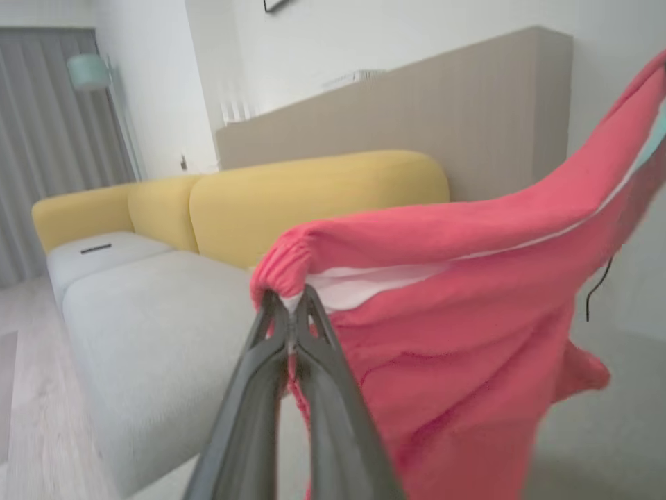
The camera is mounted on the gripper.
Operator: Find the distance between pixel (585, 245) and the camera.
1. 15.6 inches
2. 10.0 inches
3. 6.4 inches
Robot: 3.
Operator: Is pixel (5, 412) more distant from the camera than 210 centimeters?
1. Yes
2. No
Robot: 2.
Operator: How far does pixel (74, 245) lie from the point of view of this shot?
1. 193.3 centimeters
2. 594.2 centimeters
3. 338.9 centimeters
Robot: 1.
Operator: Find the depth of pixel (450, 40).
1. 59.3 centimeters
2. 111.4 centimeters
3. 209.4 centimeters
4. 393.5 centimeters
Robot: 2.
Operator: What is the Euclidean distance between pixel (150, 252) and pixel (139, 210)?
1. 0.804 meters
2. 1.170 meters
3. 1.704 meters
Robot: 1.
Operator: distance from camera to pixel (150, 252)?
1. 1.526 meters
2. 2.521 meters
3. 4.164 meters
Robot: 1.
